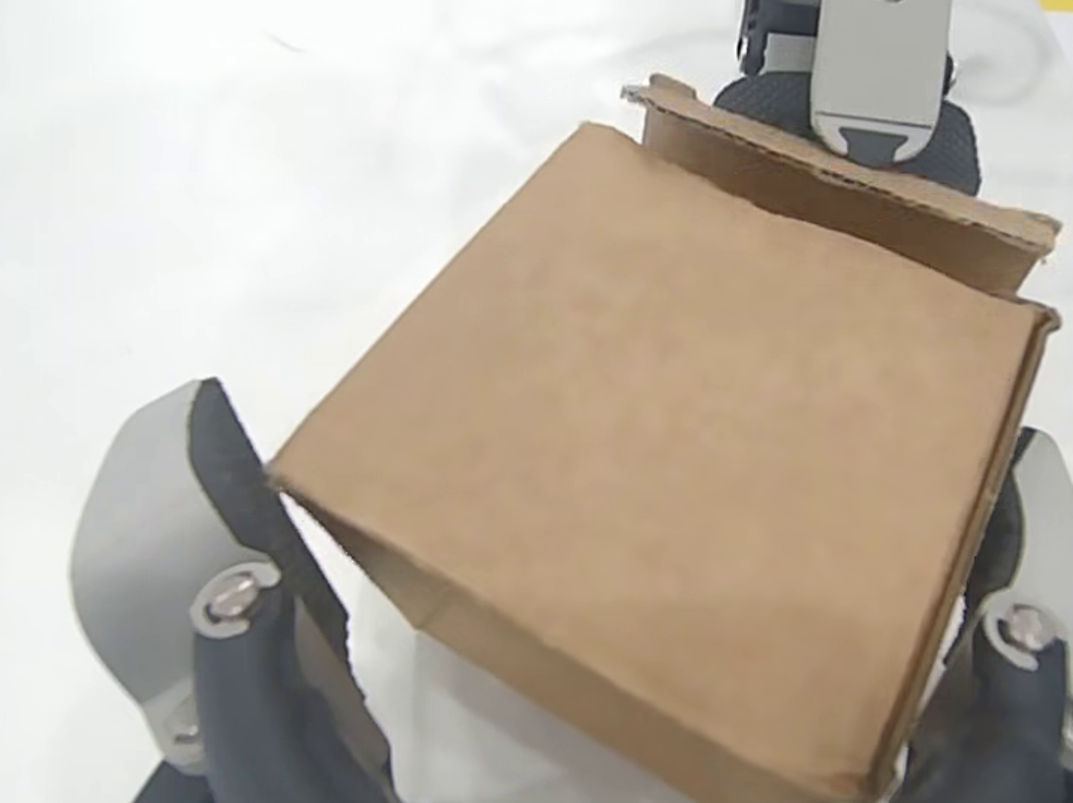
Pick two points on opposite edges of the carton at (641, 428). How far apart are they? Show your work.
Physical span ≈ 8.9 cm
Edge pixels: (383, 334), (976, 551)
Span in the image = √((976 - 383)² + (551 - 334)²) = 631 px
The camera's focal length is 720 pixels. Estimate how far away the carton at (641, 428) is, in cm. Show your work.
Distance = focal length · physical span / span in the image = 720 · 8.9 / 631 = 10.2 cm
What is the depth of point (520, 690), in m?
0.146
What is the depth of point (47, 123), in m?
0.243
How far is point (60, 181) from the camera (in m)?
0.228
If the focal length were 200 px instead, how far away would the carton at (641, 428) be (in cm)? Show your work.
Distance = focal length · physical span / span in the image = 200 · 8.9 / 631 = 2.8 cm
